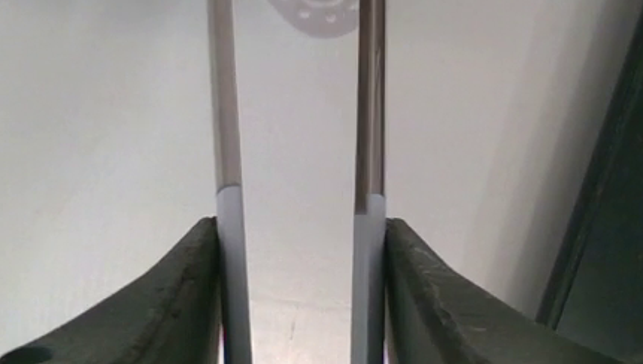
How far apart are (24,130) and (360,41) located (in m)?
0.12

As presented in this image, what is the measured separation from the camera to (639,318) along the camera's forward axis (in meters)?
0.25

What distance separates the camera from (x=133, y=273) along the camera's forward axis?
241mm

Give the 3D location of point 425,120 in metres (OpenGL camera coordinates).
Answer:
(0.038, 0.023, -0.233)

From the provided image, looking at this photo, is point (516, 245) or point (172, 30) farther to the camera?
point (516, 245)

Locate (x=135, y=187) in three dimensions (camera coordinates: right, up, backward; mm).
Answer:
(-68, -2, -233)

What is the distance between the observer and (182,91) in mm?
227

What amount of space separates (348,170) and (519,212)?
0.219 ft

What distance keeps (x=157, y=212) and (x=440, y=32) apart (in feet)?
0.40

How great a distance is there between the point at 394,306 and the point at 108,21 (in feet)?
0.50

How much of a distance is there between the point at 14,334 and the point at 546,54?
0.736ft

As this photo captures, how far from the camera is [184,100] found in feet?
0.75

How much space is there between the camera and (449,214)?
0.24 meters

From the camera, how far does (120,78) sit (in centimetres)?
22.5

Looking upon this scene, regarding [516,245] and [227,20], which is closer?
[227,20]

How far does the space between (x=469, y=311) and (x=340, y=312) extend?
160mm

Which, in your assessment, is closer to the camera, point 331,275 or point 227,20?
point 227,20

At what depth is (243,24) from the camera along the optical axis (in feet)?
0.73

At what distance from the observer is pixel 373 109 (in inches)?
9.10

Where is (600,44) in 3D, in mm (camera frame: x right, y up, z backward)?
(100, 50, -229)

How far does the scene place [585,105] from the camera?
0.23m
